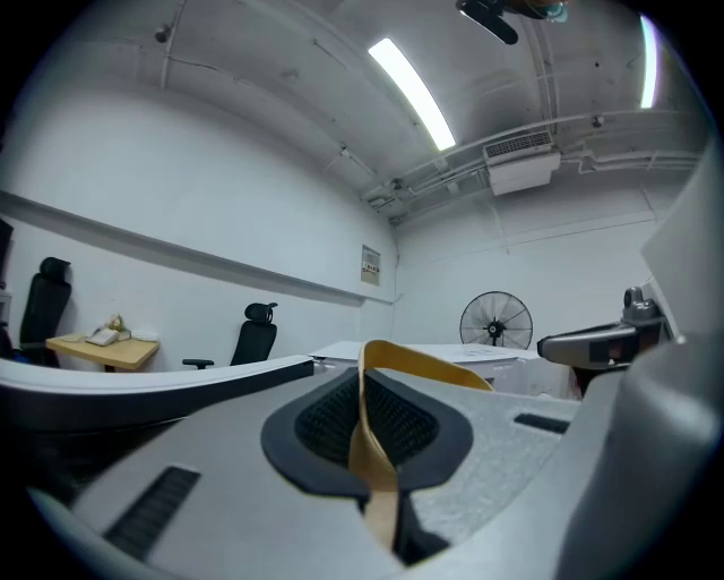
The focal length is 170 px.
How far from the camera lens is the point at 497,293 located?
5.148ft

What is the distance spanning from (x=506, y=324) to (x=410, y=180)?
2.423m

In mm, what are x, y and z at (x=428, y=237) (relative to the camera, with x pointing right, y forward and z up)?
(1195, 2826, 852)

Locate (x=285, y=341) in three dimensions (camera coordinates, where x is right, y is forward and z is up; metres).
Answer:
(-0.767, 1.623, -0.575)

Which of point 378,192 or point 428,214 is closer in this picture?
point 378,192

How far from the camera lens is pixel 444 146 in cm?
141.5

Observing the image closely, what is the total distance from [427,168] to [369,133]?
99.8cm

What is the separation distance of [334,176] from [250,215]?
4.701ft

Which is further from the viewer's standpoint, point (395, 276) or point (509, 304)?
point (395, 276)

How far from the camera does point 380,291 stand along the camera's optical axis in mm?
2719

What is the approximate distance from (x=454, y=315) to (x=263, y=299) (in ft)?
8.088

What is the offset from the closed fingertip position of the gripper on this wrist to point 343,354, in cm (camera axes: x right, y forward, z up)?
(-3.7, 17.2, -6.5)

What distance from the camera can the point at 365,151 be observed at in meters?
2.008

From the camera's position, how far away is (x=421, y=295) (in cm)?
270.6

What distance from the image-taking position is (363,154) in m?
2.057

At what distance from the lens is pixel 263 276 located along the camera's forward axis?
152.7cm

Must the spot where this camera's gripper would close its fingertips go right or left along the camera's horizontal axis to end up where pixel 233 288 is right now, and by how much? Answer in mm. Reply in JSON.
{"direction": "left", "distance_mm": 1133}

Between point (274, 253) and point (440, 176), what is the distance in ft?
8.106

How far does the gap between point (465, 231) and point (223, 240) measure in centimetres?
311.1

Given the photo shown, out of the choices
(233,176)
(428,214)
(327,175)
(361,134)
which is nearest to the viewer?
(233,176)

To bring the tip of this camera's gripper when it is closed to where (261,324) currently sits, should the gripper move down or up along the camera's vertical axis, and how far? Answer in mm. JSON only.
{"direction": "down", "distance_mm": 253}

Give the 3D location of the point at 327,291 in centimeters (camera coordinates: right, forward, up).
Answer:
(-40.9, 209.5, -7.5)

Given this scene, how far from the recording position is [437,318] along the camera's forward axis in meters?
2.453

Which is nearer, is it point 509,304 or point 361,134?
point 509,304

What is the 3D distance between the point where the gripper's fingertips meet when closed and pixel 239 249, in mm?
1618

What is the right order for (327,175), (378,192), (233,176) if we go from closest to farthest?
(233,176) → (327,175) → (378,192)

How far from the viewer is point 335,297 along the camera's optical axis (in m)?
2.178
